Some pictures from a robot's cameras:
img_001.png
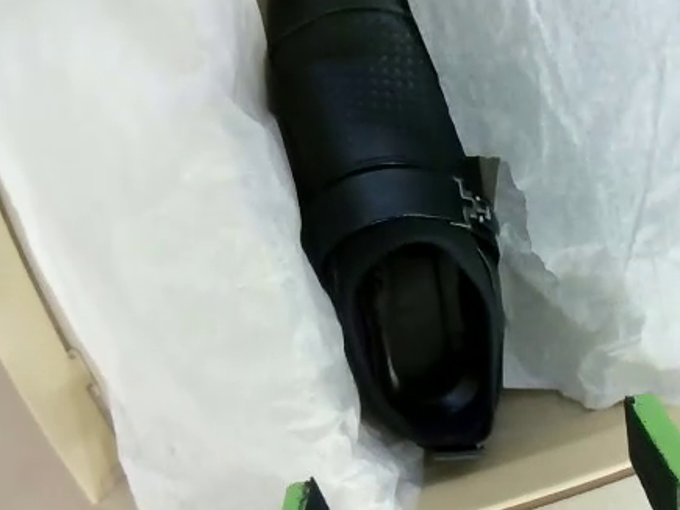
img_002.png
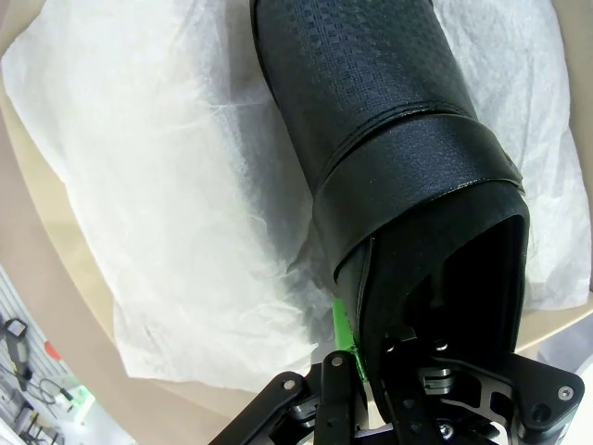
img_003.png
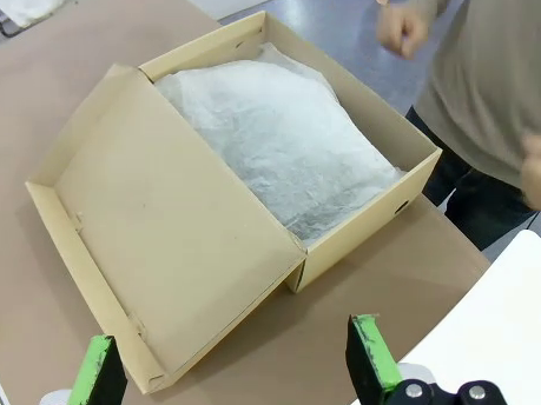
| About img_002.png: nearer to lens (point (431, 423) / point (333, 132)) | point (431, 423) |
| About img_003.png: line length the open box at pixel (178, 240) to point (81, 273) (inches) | 5.2 |
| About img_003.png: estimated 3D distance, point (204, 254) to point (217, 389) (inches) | 5.9 |
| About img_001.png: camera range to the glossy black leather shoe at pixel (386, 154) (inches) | 8.1 |
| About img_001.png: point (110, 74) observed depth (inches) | 7.6 |
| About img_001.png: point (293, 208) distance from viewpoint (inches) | 7.7 |
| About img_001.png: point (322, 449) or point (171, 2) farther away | point (322, 449) |
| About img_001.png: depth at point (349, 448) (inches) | 8.7 |
